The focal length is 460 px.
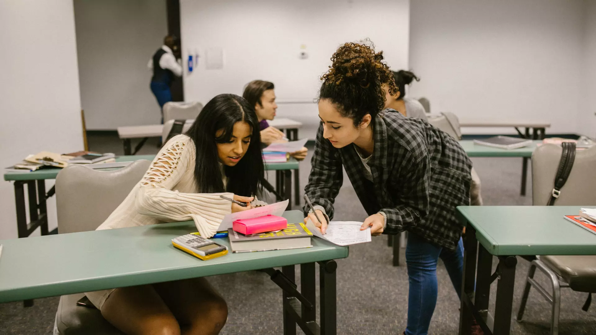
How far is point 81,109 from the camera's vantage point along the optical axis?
13.2 ft

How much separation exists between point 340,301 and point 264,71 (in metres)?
5.37

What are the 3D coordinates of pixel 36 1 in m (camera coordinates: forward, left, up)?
(3.29, 1.86, 1.18)

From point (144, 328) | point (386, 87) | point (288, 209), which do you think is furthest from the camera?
point (288, 209)

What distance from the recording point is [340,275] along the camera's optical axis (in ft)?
9.27

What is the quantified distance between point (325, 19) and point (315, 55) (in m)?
0.59

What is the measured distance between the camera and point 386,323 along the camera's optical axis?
7.42ft

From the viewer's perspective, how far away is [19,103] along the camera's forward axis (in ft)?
9.93

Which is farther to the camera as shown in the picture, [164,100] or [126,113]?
[126,113]

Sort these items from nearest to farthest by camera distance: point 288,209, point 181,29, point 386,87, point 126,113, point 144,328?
point 144,328
point 386,87
point 288,209
point 181,29
point 126,113

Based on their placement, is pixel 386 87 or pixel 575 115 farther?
pixel 575 115

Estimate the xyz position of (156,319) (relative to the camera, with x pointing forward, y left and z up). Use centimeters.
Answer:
(137, 42, -45)

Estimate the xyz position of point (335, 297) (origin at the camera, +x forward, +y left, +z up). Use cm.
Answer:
(140, -11, -39)

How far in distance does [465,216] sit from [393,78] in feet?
1.82

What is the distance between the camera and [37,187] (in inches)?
119

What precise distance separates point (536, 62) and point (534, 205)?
673cm

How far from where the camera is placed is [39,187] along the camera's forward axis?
113 inches

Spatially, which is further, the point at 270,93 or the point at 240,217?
the point at 270,93

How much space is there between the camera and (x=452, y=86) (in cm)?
793

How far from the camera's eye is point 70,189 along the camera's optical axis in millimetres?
1838

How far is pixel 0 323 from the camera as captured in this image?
2.26 metres

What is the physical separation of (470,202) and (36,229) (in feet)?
8.81

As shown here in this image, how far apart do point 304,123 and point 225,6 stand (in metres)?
2.19
